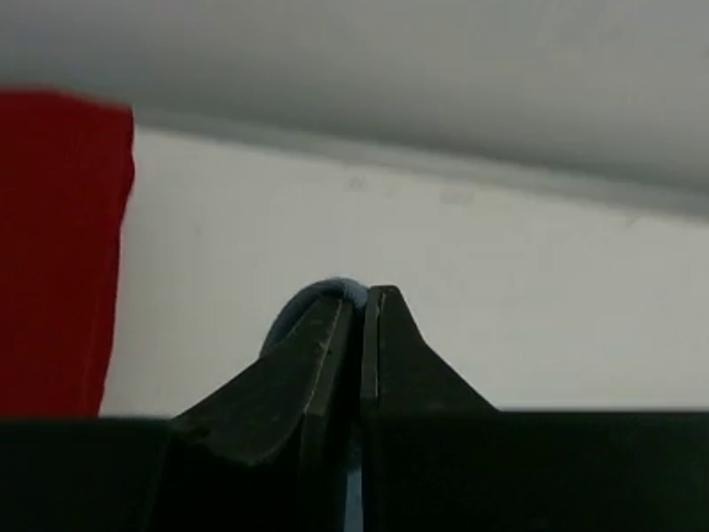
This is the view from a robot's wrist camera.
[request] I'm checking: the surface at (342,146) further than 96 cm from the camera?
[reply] no
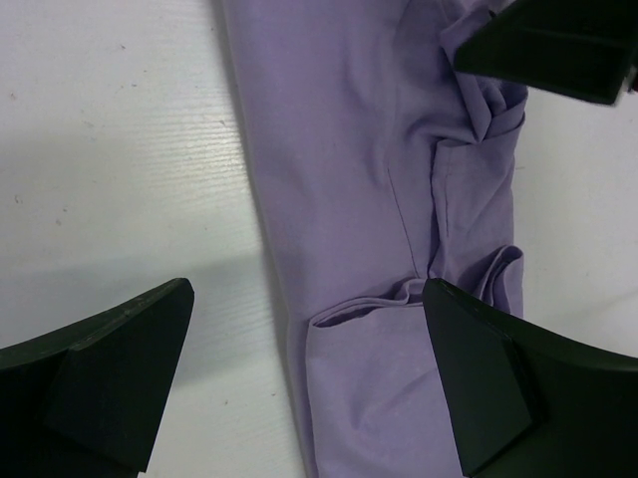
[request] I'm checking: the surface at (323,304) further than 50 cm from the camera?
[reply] no
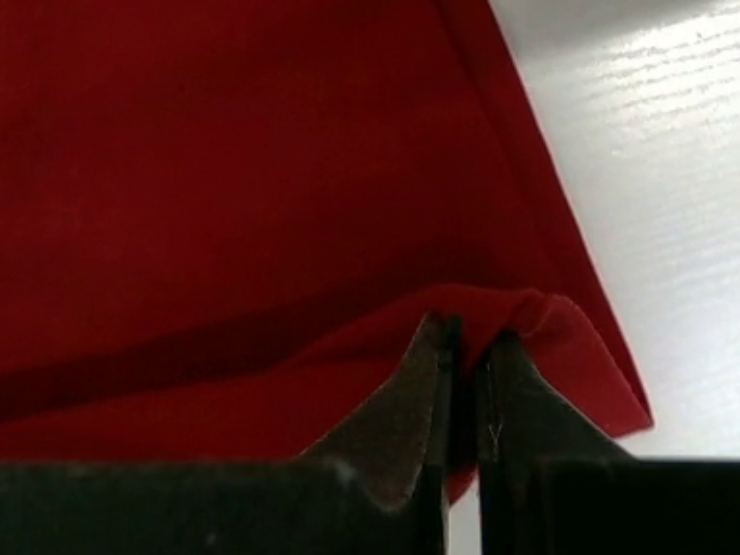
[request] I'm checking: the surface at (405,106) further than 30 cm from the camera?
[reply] no
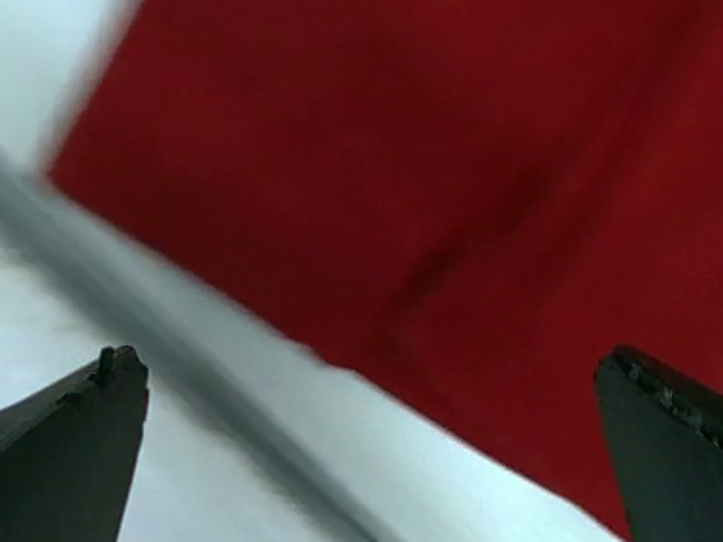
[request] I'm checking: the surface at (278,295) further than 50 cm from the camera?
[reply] no
